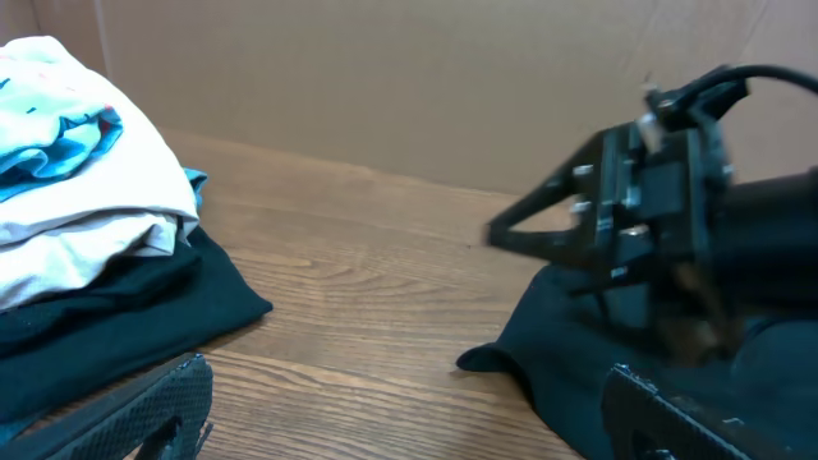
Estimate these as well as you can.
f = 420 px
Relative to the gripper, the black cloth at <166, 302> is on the left.
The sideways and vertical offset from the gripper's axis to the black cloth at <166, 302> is 16.5cm to the left and 9.4cm down.
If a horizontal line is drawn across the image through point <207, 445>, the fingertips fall above it.
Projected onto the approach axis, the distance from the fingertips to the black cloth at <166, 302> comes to 15.8cm.
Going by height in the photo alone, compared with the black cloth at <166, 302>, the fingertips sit lower.
